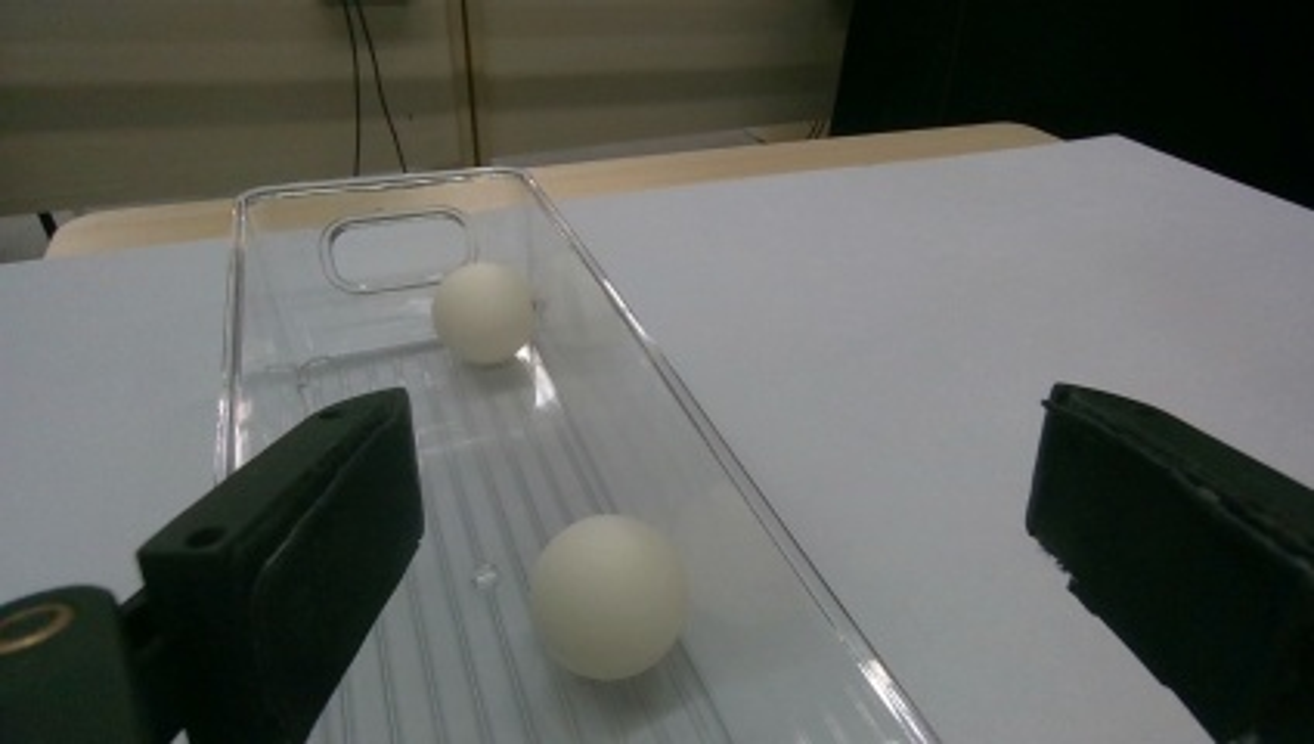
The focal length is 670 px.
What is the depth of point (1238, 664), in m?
0.058
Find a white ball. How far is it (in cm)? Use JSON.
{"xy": [608, 602], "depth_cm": 15.8}
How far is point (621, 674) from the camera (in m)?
0.163
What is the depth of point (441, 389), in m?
0.262
